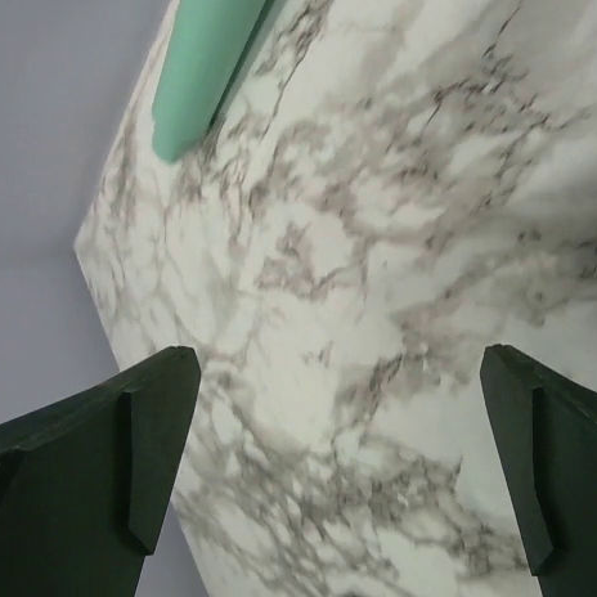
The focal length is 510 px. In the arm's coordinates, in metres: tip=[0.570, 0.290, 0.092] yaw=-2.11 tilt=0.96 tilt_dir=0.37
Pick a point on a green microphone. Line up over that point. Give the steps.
Green microphone: at (220, 12)
Spot straight below the gripper: (481, 300)
Offset right in the picture ≈ -0.128 m
Offset up in the picture ≈ 0.111 m
Picture right, in the arm's axes = (cos(yaw), sin(yaw)) = (cos(-2.11), sin(-2.11)) = (-0.513, -0.858)
Picture up, in the arm's axes = (-sin(yaw), cos(yaw)) = (0.858, -0.513)
Move = offset right × picture right + offset up × picture up = -0.128 × (-0.513, -0.858) + 0.111 × (0.858, -0.513) = (0.161, 0.053) m
Goal = tip + move = (0.570, 0.290) + (0.161, 0.053) = (0.731, 0.343) m
Length of the move = √(0.161² + 0.053²) = 0.169 m
Lined up before moving (within 0.02 m)? 0.169 ≥ 0.02, so no
